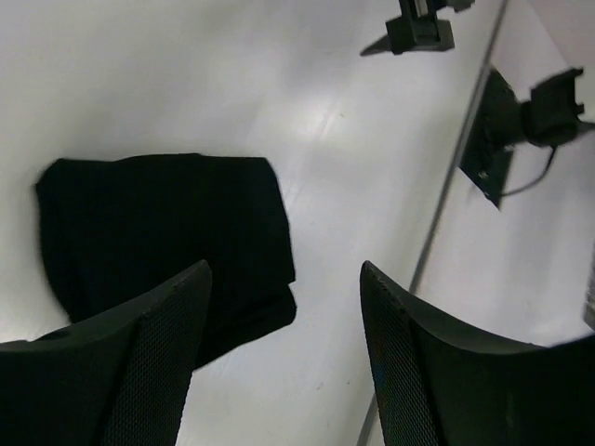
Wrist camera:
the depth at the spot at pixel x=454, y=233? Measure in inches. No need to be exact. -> 21 inches
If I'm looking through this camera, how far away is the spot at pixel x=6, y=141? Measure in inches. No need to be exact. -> 10 inches
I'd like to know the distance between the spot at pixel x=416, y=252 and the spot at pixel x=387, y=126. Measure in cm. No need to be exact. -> 17 centimeters
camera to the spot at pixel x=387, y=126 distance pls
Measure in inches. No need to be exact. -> 18 inches
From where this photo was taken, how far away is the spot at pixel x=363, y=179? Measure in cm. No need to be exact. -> 44 centimeters
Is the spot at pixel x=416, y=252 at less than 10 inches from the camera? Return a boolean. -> false
